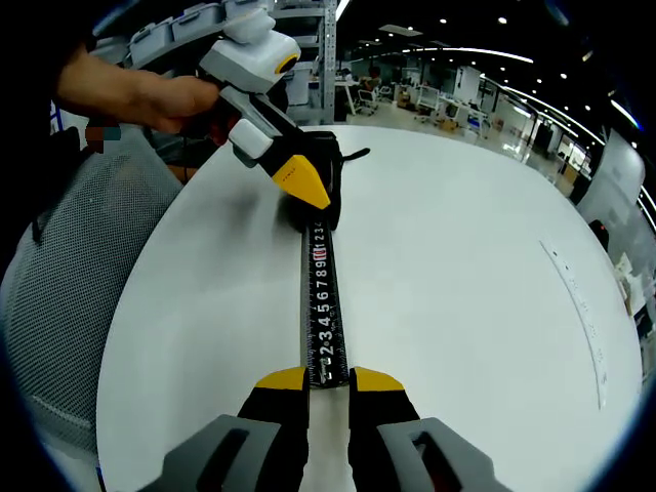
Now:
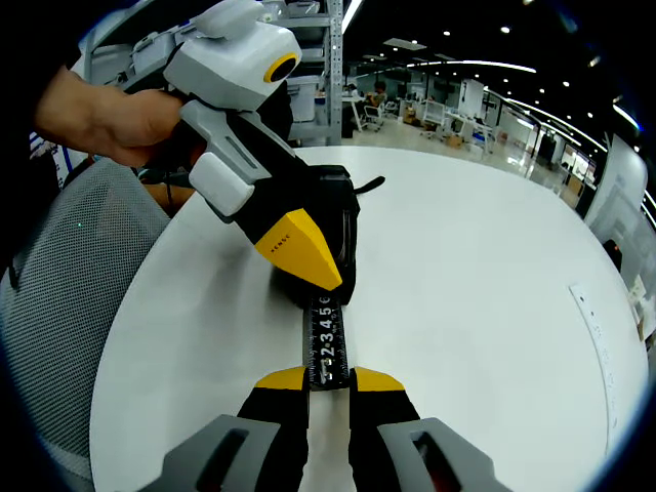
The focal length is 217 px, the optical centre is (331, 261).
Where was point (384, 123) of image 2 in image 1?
[378, 107]
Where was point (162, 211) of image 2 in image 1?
[176, 179]
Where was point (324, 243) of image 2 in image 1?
[318, 176]
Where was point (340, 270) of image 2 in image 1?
[329, 195]
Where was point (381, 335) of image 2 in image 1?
[362, 252]
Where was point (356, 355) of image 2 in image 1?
[342, 264]
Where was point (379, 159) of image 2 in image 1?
[369, 136]
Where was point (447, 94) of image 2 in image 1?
[443, 80]
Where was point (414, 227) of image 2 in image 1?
[392, 184]
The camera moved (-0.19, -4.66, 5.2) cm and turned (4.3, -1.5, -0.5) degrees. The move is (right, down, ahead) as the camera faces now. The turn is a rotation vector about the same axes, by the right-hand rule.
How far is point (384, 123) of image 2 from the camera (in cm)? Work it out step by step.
In image 1: (378, 107)
Lens distortion: too large to triangulate
Depth ≈ 401.5 cm
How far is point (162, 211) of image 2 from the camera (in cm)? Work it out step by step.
In image 1: (176, 179)
Lens distortion: too large to triangulate
Depth ≈ 25.3 cm
